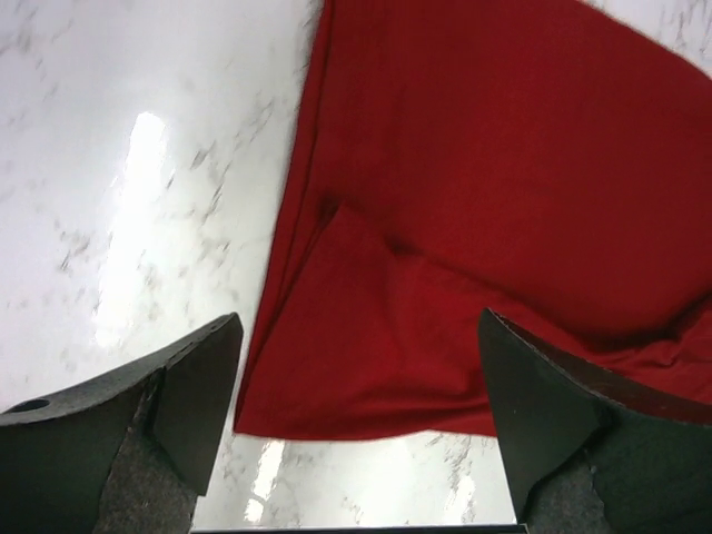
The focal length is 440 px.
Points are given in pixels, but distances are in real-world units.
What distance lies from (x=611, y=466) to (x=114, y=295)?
268mm

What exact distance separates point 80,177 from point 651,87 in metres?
0.390

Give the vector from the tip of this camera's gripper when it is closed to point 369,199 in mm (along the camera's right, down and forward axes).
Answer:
(7, -64, 135)

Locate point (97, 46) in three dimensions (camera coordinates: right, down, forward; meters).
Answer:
(-0.134, -0.112, 0.217)

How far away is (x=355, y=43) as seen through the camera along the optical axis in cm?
25.2

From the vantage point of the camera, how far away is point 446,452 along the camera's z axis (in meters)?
0.388

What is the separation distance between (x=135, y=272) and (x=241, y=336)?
0.144 meters

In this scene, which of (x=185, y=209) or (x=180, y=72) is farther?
(x=185, y=209)

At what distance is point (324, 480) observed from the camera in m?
0.355

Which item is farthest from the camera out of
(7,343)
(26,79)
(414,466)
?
(414,466)

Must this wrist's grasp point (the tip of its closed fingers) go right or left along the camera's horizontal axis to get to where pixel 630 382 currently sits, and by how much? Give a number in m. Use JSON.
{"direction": "right", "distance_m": 0.055}

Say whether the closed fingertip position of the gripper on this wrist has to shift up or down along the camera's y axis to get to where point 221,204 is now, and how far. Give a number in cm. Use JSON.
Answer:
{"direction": "up", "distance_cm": 5.7}

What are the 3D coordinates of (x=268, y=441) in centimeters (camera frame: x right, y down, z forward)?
(-7.0, 12.9, 32.6)

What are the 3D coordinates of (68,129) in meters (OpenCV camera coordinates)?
(-0.153, -0.073, 0.225)

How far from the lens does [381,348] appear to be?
1.060ft

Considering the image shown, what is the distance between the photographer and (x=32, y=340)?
253mm

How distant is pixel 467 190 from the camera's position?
30.6cm

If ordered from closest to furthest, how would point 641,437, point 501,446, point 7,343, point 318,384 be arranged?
point 641,437 < point 501,446 < point 7,343 < point 318,384

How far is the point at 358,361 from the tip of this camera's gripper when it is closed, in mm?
179

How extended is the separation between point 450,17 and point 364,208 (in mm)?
127

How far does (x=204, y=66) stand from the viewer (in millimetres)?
234

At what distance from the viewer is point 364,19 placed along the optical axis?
0.249 m

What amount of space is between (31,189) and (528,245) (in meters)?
0.324

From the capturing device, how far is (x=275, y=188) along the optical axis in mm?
267

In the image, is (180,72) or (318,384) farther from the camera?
(318,384)

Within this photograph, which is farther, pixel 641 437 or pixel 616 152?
pixel 616 152
